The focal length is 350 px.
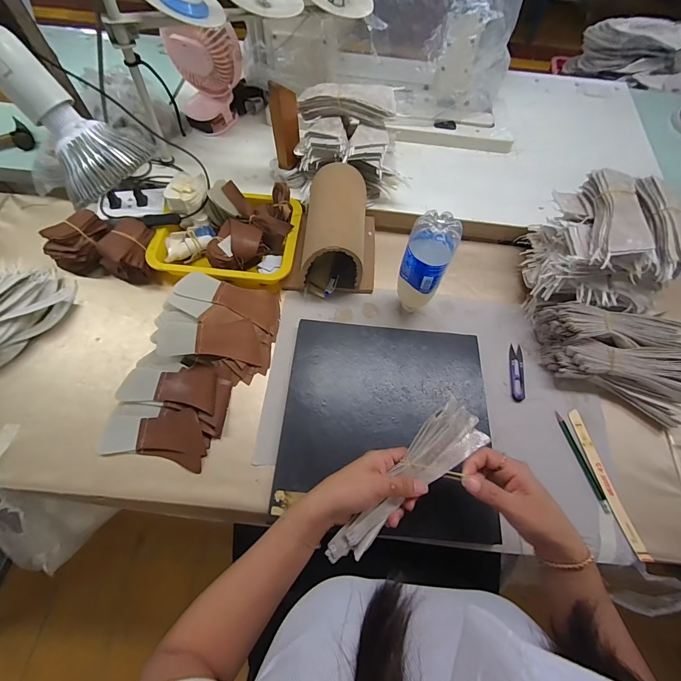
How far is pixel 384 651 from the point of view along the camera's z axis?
22.8 centimetres

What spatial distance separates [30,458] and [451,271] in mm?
747

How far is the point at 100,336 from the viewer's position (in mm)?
584

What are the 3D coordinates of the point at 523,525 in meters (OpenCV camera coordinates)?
(0.183, 0.185, 0.346)

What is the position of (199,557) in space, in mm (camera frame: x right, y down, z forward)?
(-472, 725, 1159)

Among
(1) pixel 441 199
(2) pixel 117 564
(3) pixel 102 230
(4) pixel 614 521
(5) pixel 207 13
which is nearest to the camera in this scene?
(4) pixel 614 521

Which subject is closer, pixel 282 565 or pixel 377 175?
pixel 282 565

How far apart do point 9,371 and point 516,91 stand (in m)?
1.206

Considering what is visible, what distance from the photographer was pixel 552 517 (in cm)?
34.9

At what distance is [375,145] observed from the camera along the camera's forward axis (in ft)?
1.984

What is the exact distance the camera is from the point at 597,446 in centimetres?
52.5

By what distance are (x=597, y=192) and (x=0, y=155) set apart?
1.164 metres

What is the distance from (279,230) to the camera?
632 millimetres

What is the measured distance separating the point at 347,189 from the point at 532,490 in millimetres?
492

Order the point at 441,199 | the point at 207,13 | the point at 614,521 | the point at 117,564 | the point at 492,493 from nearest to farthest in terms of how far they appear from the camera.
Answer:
the point at 492,493, the point at 614,521, the point at 207,13, the point at 441,199, the point at 117,564

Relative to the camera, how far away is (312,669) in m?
0.225

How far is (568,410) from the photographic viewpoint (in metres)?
0.548

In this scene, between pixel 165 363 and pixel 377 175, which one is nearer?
pixel 165 363

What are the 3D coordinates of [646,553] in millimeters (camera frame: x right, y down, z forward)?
(409, 285, 463)

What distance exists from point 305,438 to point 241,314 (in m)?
0.228

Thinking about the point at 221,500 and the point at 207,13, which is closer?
the point at 221,500

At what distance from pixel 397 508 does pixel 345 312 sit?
0.336 m

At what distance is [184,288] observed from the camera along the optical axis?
0.554 metres
